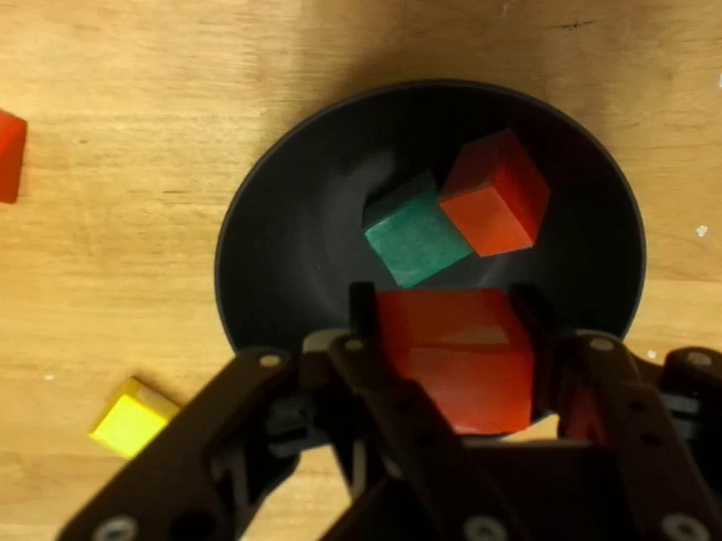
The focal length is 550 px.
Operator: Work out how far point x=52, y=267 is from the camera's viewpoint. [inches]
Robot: 11.7 inches
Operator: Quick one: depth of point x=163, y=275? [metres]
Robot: 0.298 metres
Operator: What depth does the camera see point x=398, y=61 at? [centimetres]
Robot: 24.2 centimetres
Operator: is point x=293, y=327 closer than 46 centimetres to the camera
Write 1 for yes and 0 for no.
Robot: 1
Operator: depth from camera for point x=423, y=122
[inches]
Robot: 9.6 inches
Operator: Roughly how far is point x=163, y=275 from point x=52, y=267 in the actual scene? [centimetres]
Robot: 6.1 centimetres
